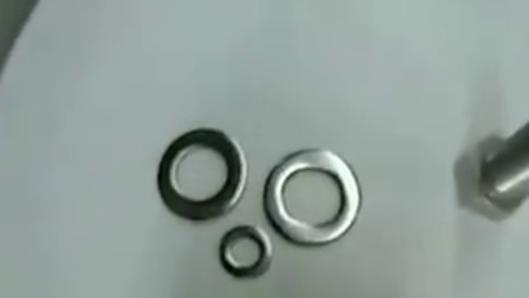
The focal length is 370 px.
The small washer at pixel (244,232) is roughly 2 centimetres across.
